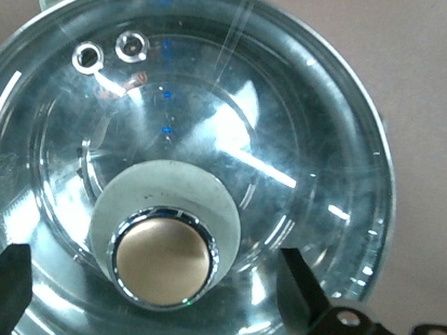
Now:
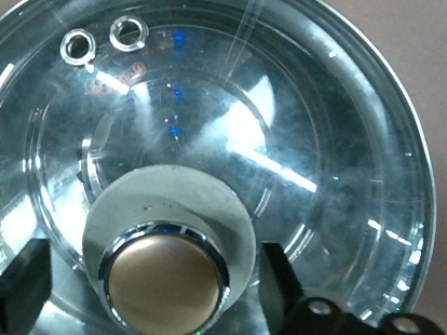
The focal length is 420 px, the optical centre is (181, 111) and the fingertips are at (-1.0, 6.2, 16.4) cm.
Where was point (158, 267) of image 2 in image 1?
[158, 245]
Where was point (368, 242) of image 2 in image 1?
[338, 230]
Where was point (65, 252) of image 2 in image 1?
[66, 242]
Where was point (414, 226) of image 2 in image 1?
[377, 217]
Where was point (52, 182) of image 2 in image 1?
[54, 178]
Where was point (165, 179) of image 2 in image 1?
[163, 172]
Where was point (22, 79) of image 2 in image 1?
[34, 84]
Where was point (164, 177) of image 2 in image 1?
[162, 170]
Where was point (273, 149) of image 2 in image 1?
[256, 147]
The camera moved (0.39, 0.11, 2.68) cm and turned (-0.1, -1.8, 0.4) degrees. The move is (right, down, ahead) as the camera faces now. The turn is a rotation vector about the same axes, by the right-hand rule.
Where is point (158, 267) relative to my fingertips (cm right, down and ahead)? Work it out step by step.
Match in image 1: (158, 245)
Lens distortion: small
Corrected for the turn = (158, 245) rotated by (0.1, 1.8, -0.4) degrees = (172, 244)
Shift in y = 244 − 267 = -23 px
Pixels from centre = 244 − 111 = 133 px
Depth = (focal length × move down − pixels from centre × move ahead) / shift = (420 × 0.11 − 133 × 2.68) / (-23) = (46.2 − 356.44) / (-23) = -310.24 / (-23) = 13.5 cm
Right of the camera = (x − centre x) × depth / focal length = (158 − 181) × 13.5 / 420 = -0.7 cm
Down from the camera = (y − centre y) × depth / focal length = (267 − 111) × 13.5 / 420 = 5.0 cm
From the fingertips = (right, down, depth) − fingertips = (-0.7, 5.0, 13.5) − (-1.0, 6.2, 16.4) = (0.3, -1.2, -2.9) cm
Between the fingers? maybe
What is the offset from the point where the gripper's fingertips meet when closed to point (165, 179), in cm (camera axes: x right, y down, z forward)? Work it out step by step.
Match in image 1: (163, 172)
Lens distortion: small
Corrected for the turn = (163, 172) rotated by (0.1, 1.8, -0.4) degrees = (177, 171)
Shift in x = 177 − 165 = 12 px
Pixels from centre = 177 − 181 = -4 px
Depth = (focal length × move right − pixels from centre × move ahead) / shift = (420 × 0.39 − (-4) × 2.68) / 12 = (163.8 − (-10.72)) / 12 = 174.52 / 12 = 14.5 cm
Right of the camera = (x − centre x) × depth / focal length = (165 − 181) × 14.5 / 420 = -0.6 cm
Down from the camera = (y − centre y) × depth / focal length = (179 − 111) × 14.5 / 420 = 2.3 cm
From the fingertips = (right, down, depth) − fingertips = (-0.6, 2.3, 14.5) − (-1.0, 6.2, 16.4) = (0.4, -3.9, -1.9) cm
Between the fingers? no
